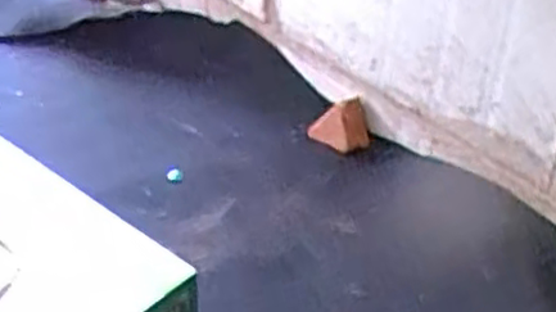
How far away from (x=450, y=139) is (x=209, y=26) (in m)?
0.456

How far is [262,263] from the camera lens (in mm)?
1136

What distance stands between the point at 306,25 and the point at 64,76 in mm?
399

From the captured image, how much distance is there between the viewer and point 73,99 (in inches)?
54.10

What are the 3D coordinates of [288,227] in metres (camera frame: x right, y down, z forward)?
(0.015, 0.103, 1.210)

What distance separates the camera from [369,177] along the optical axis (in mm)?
1295

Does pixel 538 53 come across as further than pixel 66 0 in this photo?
No

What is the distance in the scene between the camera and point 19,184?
40.48 inches

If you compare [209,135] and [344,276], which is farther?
[209,135]

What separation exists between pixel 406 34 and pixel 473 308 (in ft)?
1.389

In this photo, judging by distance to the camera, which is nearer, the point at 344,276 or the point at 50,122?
the point at 344,276

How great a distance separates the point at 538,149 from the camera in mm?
1124

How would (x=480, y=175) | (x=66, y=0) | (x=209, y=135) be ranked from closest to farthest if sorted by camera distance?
(x=480, y=175) < (x=209, y=135) < (x=66, y=0)

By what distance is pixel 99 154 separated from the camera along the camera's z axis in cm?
130.0

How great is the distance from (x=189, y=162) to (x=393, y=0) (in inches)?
15.37

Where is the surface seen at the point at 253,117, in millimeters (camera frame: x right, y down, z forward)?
(-40, -64, 1392)

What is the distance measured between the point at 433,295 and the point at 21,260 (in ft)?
1.652

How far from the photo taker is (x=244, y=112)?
1.394 m

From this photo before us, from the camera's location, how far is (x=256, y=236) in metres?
1.182

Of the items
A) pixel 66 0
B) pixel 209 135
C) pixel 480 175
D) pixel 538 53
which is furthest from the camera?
pixel 66 0

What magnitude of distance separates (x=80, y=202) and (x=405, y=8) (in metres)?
0.548

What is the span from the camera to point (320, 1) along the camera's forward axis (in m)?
1.338

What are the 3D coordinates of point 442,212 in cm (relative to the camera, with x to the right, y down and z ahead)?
(23.8, 8.2, 121.0)
